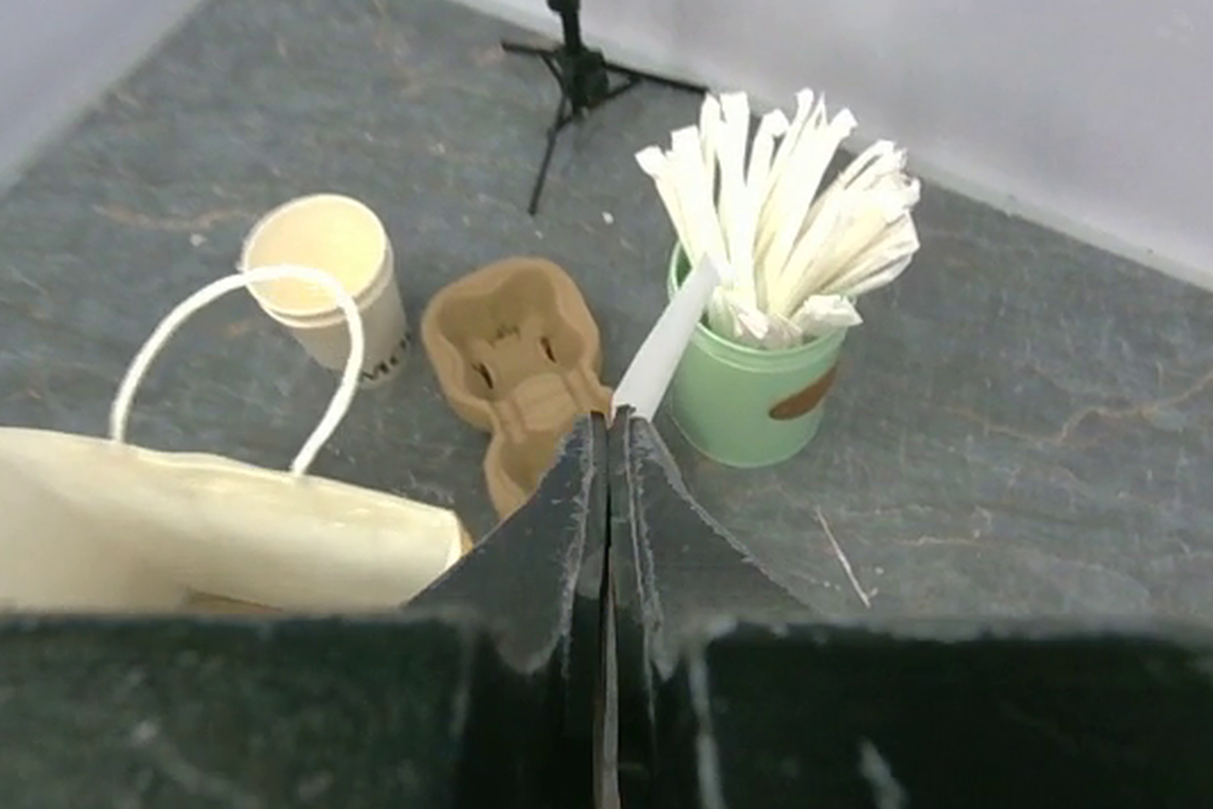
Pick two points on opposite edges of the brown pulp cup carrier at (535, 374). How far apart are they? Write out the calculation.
Physical span ≈ 10.0 cm
Opposite edges: (454, 411), (599, 346)
Apparent span = √((599 - 454)² + (411 - 346)²) = 159 px
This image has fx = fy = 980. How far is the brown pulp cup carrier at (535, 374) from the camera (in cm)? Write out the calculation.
Distance = focal length × physical span / apparent span = 980 × 10.0 / 159 = 61.6 cm
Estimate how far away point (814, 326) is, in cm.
48.4
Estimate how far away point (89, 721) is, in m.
0.032
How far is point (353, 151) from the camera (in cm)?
81.6
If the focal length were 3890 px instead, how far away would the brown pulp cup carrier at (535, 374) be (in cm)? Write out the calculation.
Distance = focal length × physical span / apparent span = 3890 × 10.0 / 159 = 244.7 cm
